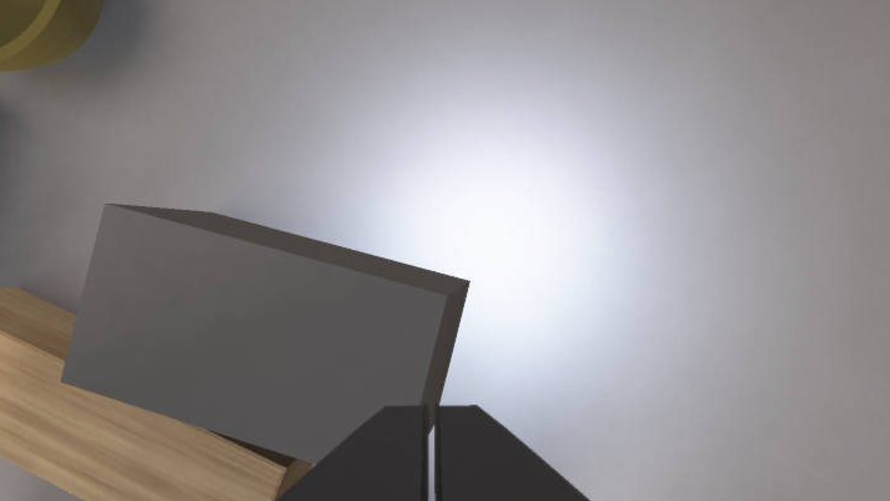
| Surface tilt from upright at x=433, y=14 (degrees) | 90 deg |
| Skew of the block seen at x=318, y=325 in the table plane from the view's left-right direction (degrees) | 14 deg |
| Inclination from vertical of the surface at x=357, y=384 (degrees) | 90 deg |
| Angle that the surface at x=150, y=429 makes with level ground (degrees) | 0 deg |
